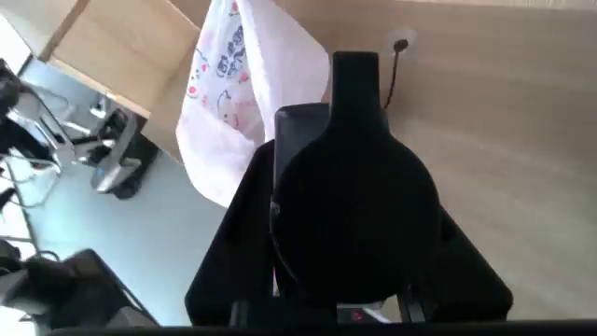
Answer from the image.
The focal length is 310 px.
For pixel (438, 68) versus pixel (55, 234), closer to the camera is pixel (438, 68).
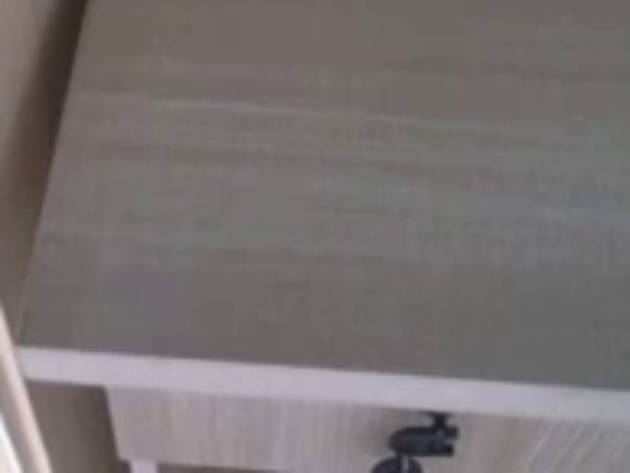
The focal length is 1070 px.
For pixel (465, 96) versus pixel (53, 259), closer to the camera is pixel (53, 259).
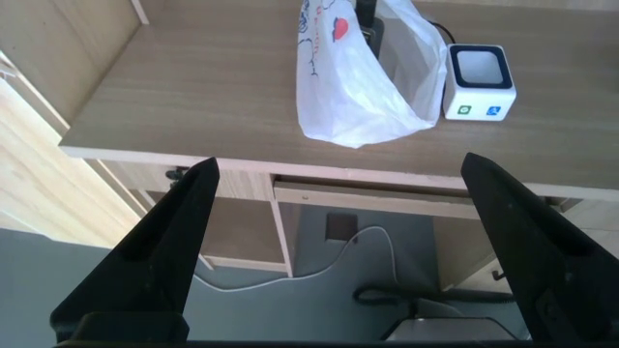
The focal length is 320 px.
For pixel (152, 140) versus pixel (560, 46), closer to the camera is pixel (152, 140).
